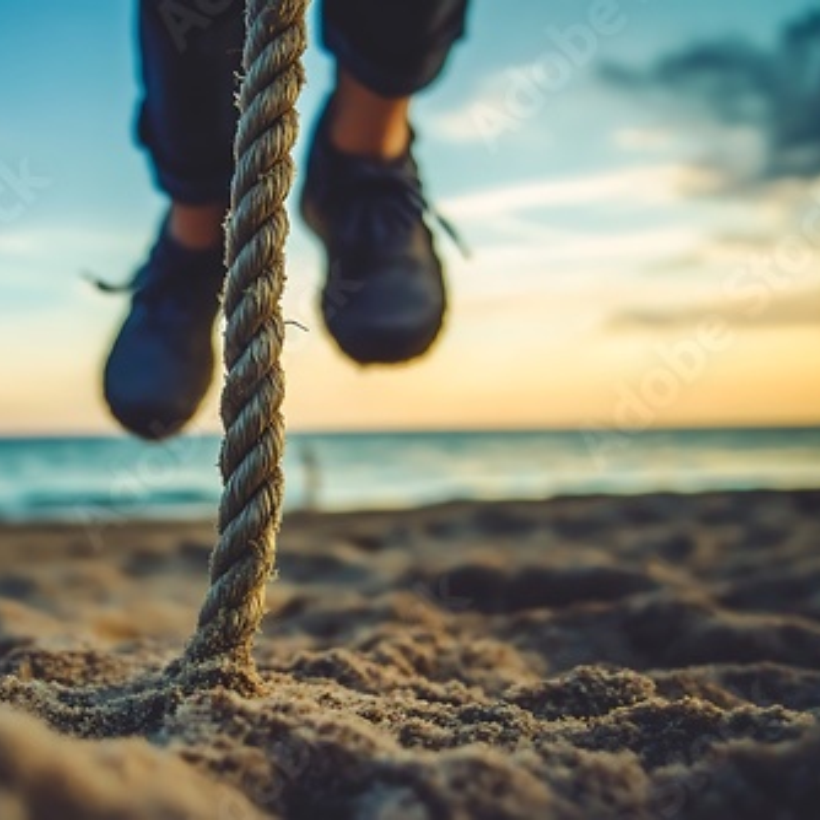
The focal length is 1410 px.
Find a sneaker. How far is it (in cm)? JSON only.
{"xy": [374, 251], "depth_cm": 118.3}
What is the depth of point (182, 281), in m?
1.28
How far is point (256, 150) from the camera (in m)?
0.88
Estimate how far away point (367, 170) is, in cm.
122.6
